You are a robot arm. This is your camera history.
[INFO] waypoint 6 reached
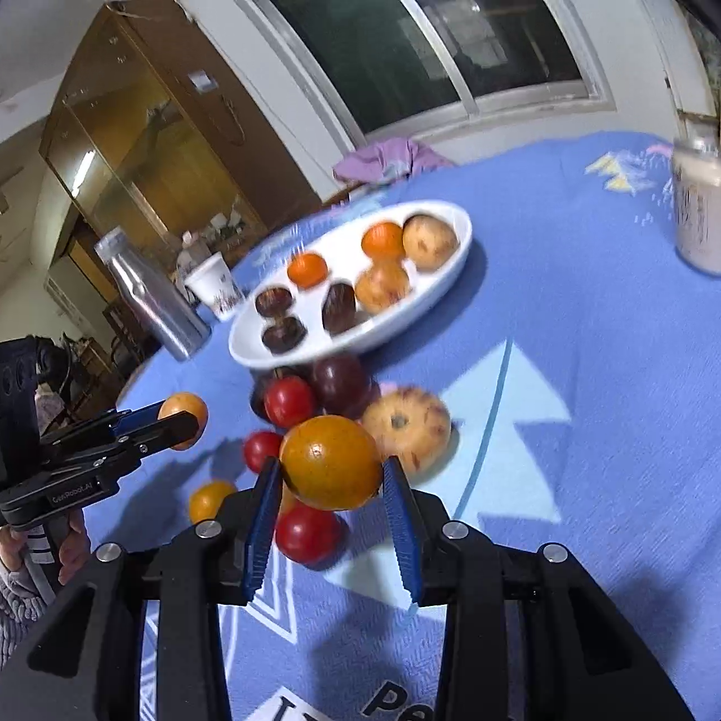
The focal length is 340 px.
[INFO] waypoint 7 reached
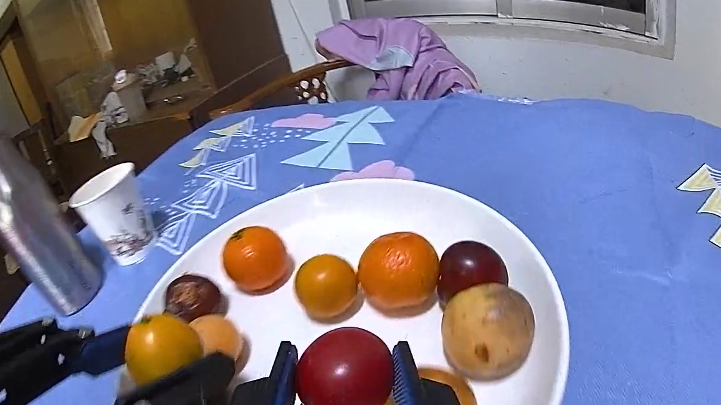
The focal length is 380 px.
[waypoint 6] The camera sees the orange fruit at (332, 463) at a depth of 11.5 centimeters.
